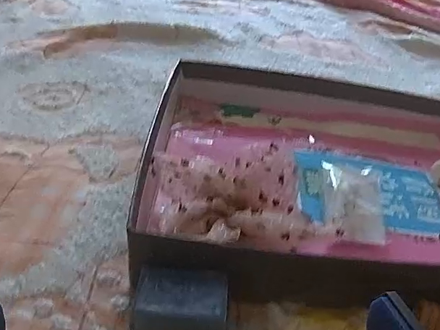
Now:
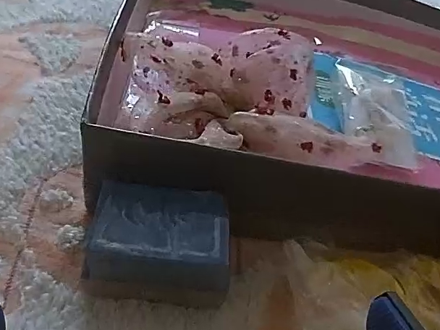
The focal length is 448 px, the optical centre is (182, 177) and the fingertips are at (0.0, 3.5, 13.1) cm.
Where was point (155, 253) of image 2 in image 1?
[178, 312]
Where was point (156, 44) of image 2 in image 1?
[177, 163]
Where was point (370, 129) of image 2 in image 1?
[345, 217]
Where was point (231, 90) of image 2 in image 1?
[234, 194]
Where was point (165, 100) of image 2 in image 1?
[183, 208]
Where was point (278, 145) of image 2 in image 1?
[266, 236]
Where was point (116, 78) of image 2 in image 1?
[148, 190]
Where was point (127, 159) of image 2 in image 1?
[158, 252]
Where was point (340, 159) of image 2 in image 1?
[314, 243]
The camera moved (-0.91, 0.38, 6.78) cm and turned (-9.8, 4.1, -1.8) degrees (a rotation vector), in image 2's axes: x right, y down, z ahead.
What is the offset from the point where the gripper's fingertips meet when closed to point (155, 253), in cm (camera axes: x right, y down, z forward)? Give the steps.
Same point in image 1: (178, 312)
Lens distortion: too large to triangulate
Estimated depth ≈ 12.1 cm
Right of the camera = (x − centre x) × depth / focal length = (155 − 182) × 12.1 / 448 = -0.7 cm
Down from the camera = (y − centre y) × depth / focal length = (253 − 177) × 12.1 / 448 = 2.1 cm
From the fingertips = (right, down, depth) − fingertips = (-0.7, 2.1, 12.1) − (0.0, 3.5, 13.1) = (-0.7, -1.4, -1.0) cm
Between the fingers? maybe
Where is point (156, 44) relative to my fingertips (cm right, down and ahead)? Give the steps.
Same point in image 1: (177, 163)
Lens distortion: too large to triangulate
Estimated depth ≈ 17.3 cm
Right of the camera ≈ -1.0 cm
Down from the camera ≈ -5.3 cm
From the fingertips = (right, down, depth) − fingertips = (-1.0, -5.3, 17.3) − (0.0, 3.5, 13.1) = (-1.0, -8.8, 4.2) cm
Between the fingers? no
